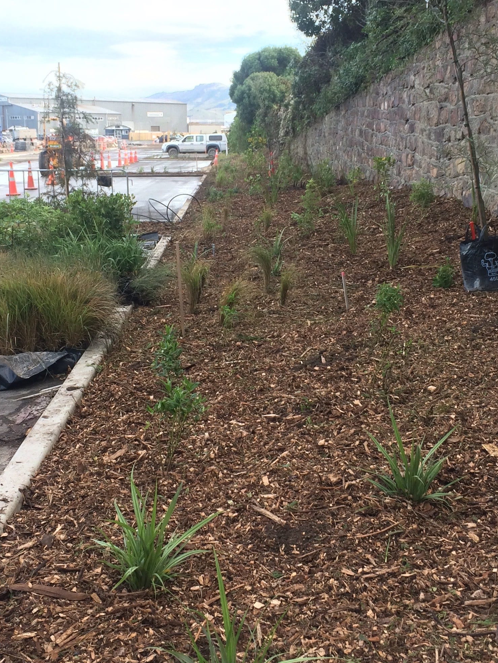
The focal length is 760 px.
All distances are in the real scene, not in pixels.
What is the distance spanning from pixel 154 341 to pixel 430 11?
3530 mm

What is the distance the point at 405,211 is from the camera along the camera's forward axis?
29.6 feet

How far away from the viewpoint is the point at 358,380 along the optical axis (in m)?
4.29

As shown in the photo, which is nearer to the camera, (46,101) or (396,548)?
(396,548)

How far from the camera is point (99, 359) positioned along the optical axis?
220 inches

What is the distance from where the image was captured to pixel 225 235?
35.4ft

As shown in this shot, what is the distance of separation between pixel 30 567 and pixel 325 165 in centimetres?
1239

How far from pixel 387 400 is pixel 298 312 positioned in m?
2.03

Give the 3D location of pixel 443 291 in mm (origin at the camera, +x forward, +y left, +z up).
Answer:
(5677, -1461, 305)

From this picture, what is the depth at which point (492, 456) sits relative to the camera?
3.30 metres

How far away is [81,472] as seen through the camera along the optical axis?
12.3 feet

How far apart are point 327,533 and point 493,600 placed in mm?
680

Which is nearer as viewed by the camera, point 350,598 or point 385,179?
point 350,598

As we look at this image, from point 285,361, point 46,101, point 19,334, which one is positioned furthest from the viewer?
point 46,101

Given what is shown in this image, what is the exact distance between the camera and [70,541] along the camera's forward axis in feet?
10.2

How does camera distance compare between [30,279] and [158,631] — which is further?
[30,279]

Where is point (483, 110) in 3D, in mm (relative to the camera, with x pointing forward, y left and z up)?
(7722, -2425, 2296)

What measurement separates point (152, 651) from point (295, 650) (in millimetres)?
450

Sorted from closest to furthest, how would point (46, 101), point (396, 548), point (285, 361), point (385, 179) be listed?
point (396, 548) → point (285, 361) → point (385, 179) → point (46, 101)

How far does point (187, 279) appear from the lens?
6.58 m

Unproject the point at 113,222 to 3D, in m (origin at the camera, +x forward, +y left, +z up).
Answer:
(8.46, 1.53, 1.23)

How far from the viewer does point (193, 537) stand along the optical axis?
3.02 metres

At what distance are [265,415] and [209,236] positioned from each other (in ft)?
23.2
